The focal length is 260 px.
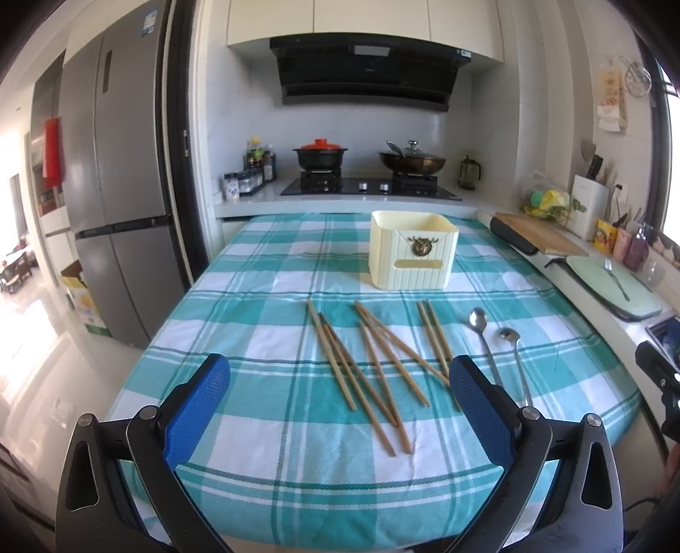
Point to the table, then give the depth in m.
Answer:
[264,463], 0.216 m

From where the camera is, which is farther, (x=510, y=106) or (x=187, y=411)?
(x=510, y=106)

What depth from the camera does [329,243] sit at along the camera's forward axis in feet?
2.288

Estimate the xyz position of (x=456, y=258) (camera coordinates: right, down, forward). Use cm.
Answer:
(30.4, -5.9, 62.7)

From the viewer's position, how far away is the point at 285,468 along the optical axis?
0.213m

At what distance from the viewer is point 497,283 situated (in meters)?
0.522

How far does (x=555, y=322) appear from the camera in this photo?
0.393 metres

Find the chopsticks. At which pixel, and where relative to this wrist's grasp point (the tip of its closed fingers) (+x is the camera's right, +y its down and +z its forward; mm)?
(376,363), offset (53, 76, 211)

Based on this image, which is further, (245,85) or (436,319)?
(245,85)

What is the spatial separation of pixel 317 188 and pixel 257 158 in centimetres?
41.2

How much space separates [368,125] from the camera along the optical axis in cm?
125.3

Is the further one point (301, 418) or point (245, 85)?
point (245, 85)

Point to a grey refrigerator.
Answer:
(114, 179)

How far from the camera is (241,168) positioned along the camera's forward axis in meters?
1.160

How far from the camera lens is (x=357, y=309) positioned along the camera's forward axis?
45.4 centimetres

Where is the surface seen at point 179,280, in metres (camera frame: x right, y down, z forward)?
(-0.690, -0.005, 0.996)

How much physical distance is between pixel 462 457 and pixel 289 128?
151.9 cm

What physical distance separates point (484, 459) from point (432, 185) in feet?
3.657

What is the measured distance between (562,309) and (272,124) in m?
1.507

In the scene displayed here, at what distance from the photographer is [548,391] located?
0.876 feet
